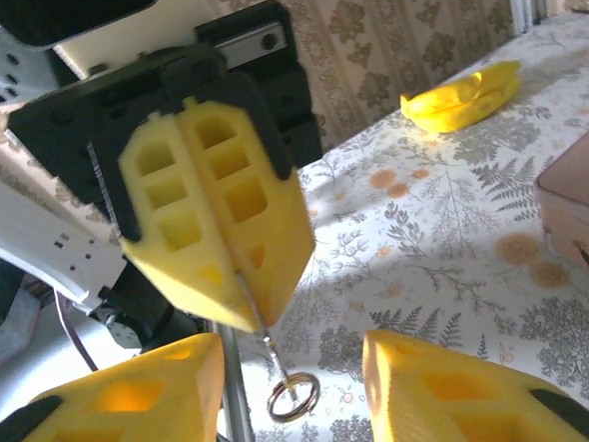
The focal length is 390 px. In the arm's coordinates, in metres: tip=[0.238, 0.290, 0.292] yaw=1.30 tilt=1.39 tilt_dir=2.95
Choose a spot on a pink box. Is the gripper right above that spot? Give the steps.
Pink box: at (570, 189)
Going straight down, the gripper lands: below the picture
Offset right in the picture ≈ 0.166 m
Offset up in the picture ≈ 0.200 m
Picture right, in the arm's axes = (cos(yaw), sin(yaw)) = (cos(1.30), sin(1.30)) = (0.267, 0.964)
Picture up, in the arm's axes = (-sin(yaw), cos(yaw)) = (-0.964, 0.267)
Move = offset right × picture right + offset up × picture up = 0.166 × (0.267, 0.964) + 0.200 × (-0.964, 0.267) = (-0.148, 0.213) m
New position = tip + move = (0.238, 0.290) + (-0.148, 0.213) = (0.090, 0.503) m
Length of the move = √((-0.148)² + 0.213²) = 0.259 m
Lined up (within 0.02 m)? 0.259 ≥ 0.02, so no
